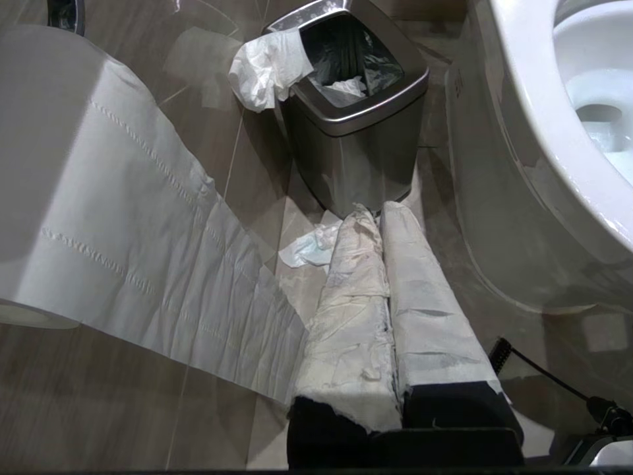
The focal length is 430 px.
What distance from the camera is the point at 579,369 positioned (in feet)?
2.072

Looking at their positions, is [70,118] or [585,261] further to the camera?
[585,261]

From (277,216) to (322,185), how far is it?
0.098 meters

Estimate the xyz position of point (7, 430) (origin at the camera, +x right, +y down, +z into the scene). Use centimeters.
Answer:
(-16.6, 10.4, 23.5)

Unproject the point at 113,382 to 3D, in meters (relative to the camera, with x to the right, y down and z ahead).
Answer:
(-0.151, 0.109, 0.323)

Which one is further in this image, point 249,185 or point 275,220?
point 275,220

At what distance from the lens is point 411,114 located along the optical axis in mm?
583

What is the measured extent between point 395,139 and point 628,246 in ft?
1.197

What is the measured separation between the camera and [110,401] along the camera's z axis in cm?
31.9

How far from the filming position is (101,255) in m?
0.161

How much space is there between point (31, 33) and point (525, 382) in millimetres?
699

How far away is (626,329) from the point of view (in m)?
0.651

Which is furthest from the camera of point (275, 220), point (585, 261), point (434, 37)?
point (434, 37)

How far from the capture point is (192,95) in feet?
1.379

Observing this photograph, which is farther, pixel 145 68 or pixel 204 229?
pixel 145 68

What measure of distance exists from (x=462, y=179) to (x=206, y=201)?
62.6cm

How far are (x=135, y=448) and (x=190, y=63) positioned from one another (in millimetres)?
346

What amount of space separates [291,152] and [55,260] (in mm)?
667

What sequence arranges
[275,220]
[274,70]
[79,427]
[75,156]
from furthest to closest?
[275,220]
[274,70]
[79,427]
[75,156]

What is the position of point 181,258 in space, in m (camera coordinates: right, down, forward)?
(-0.067, 0.011, 0.218)

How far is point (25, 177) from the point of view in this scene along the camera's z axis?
0.141 metres

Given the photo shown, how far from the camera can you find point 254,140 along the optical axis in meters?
0.605

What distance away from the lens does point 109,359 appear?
317mm
